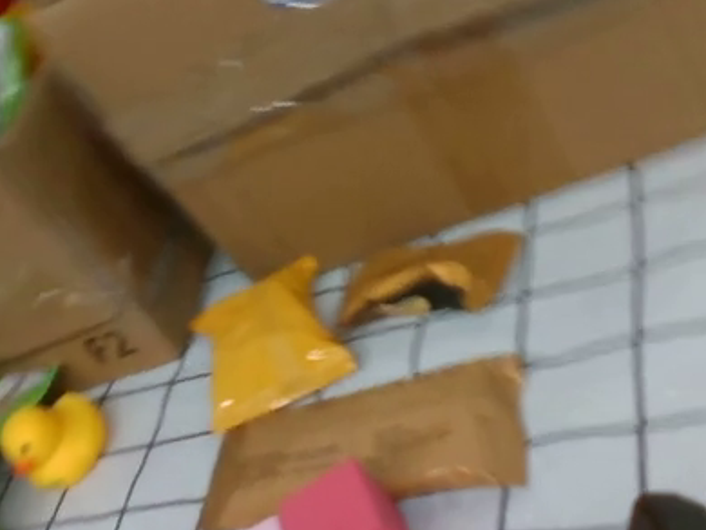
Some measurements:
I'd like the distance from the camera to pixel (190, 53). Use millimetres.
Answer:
~455 millimetres.
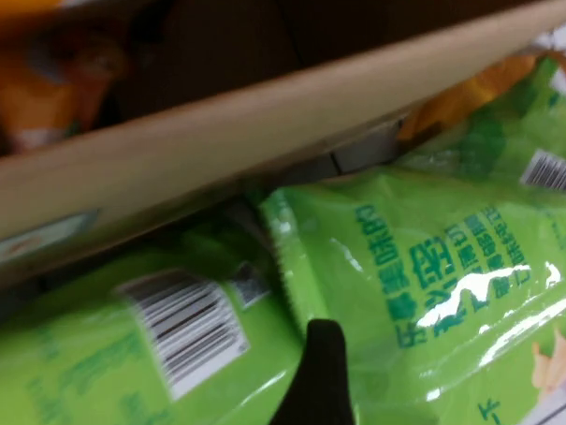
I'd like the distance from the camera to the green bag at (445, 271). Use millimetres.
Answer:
~200 millimetres.
